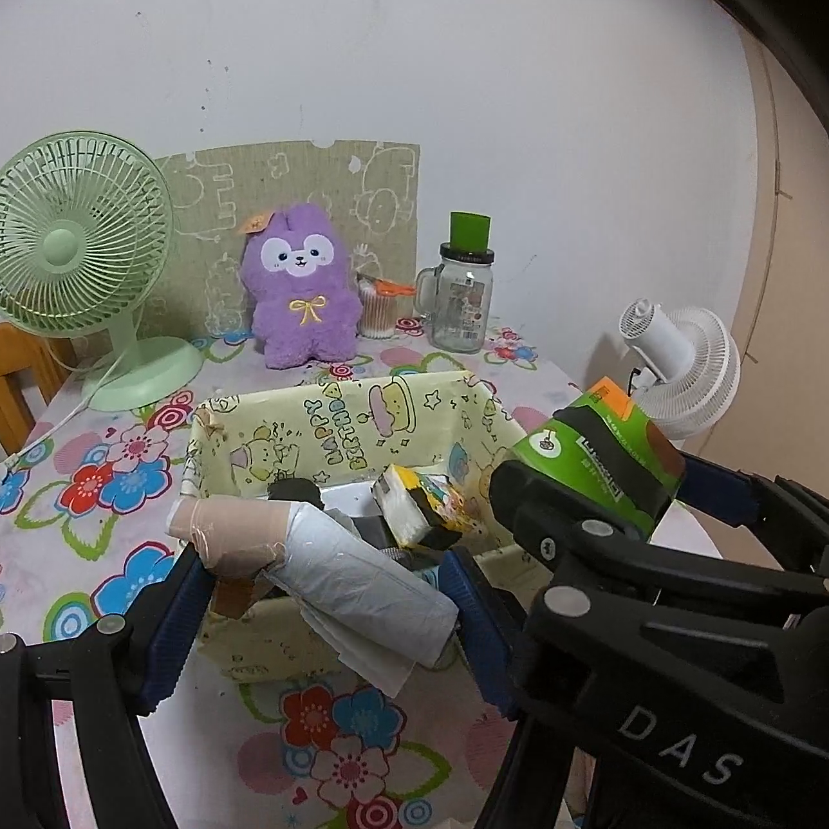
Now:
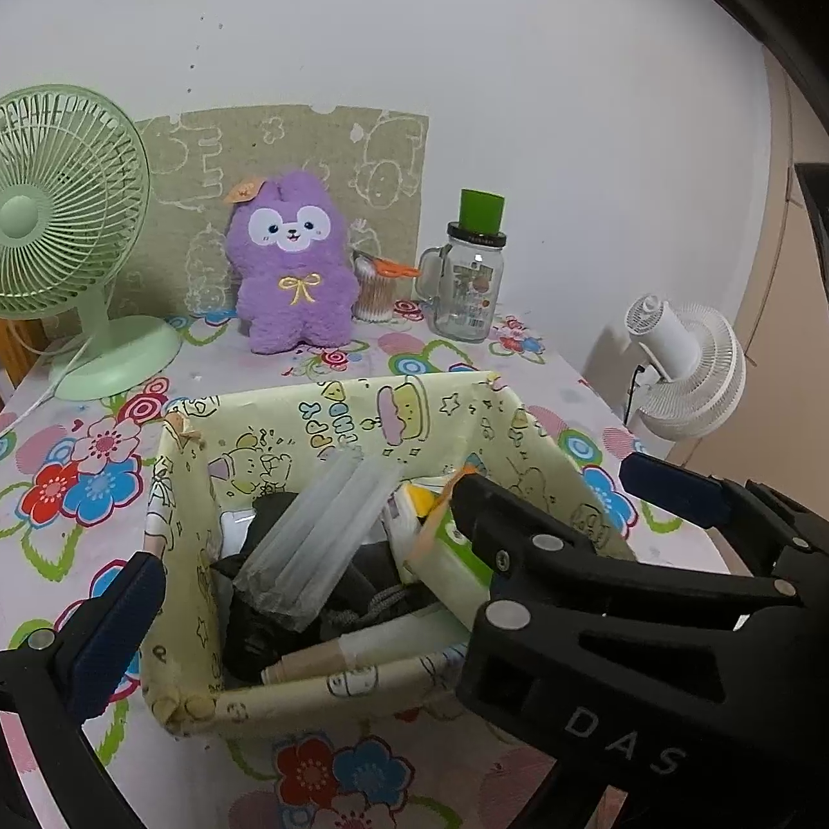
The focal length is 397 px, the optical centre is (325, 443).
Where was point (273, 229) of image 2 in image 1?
[282, 257]
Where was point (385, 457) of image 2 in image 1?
[379, 447]
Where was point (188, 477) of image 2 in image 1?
[214, 461]
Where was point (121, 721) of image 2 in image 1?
hidden
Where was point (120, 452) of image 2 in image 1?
[151, 454]
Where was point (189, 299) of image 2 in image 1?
[209, 322]
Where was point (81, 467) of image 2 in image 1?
[115, 467]
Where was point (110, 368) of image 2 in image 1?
[139, 382]
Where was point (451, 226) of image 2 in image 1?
[443, 247]
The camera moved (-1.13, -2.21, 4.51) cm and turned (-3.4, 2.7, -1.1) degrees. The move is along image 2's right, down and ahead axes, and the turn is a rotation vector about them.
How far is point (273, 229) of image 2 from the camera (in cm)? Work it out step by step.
Same point in image 1: (282, 257)
Lens distortion: too large to triangulate
Depth by eye ≈ 38.2 cm
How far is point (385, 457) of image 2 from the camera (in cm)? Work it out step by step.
Same point in image 1: (379, 447)
Lens distortion: small
Without the rotation = (379, 447) rotated by (3.4, -2.7, 1.1) degrees = (360, 424)
Shift in y = 424 − 457 = -33 px
Pixels from centre = 424 − 443 = -19 px
Depth = (focal length × move down − pixels from centre × move ahead) / shift = (397 × (-2.21) − (-19) × 4.51) / (-33) = (-877.37 − (-85.69)) / (-33) = -791.68 / (-33) = 24.0 cm
